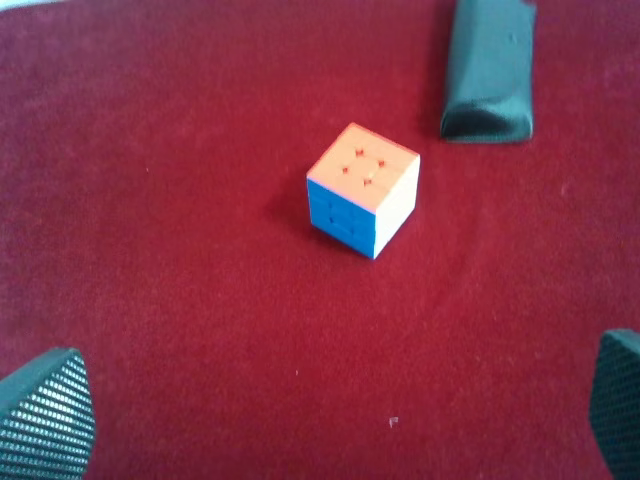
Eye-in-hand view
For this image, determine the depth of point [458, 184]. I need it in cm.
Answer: 45.7
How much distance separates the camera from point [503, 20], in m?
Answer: 0.505
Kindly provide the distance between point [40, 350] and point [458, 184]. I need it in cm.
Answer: 31.0
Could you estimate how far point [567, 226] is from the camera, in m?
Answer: 0.434
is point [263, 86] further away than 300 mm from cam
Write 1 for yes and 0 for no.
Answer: 1
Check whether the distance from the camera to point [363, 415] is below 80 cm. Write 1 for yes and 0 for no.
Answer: 1
